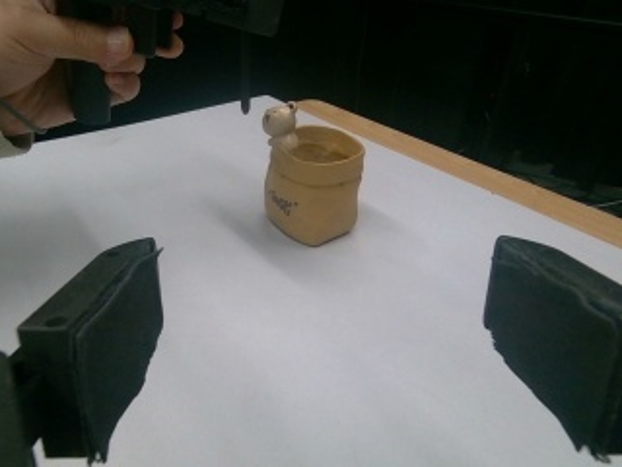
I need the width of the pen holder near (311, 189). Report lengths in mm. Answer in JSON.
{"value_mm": 78}

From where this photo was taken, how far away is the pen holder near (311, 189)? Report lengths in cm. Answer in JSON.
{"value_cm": 32.2}

